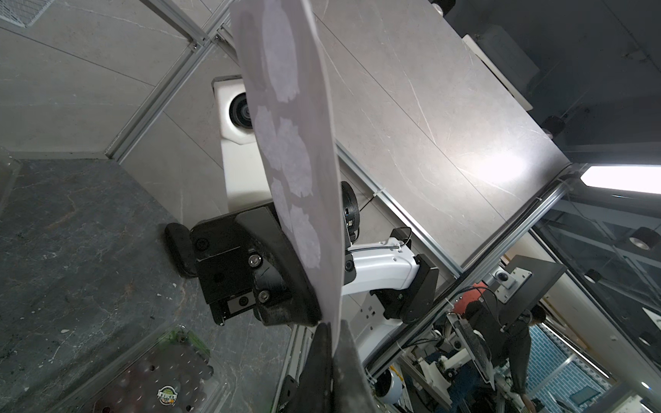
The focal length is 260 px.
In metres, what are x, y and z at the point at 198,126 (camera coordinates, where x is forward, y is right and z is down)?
(0.777, -0.402, -0.230)

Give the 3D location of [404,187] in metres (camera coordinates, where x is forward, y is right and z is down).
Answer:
(0.798, 0.231, -0.057)

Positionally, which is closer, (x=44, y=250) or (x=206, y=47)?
(x=44, y=250)

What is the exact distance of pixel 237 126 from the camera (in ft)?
0.48

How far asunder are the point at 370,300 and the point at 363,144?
1.536 ft

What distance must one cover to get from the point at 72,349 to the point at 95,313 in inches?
2.42

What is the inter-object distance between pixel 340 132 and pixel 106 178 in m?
0.64

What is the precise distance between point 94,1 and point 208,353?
2.055 ft

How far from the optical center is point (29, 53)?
0.44 metres

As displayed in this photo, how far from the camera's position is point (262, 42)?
0.231ft

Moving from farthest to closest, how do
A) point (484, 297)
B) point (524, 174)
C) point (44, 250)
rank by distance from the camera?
point (484, 297)
point (524, 174)
point (44, 250)

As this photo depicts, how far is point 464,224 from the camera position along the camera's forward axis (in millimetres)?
811

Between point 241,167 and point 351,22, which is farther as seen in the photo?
point 351,22

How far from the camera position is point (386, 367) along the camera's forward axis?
34.15 inches

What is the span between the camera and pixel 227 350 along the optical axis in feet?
1.90

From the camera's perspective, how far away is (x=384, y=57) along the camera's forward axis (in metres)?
0.74

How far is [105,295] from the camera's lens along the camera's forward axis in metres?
0.46

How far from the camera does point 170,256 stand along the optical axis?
25.33 inches

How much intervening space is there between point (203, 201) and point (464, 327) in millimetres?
884

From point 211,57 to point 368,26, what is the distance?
47.3 centimetres

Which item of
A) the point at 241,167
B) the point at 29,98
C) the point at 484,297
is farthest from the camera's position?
the point at 484,297

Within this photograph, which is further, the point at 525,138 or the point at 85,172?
the point at 525,138

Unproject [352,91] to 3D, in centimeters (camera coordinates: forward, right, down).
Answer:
(76.1, 6.7, -32.6)
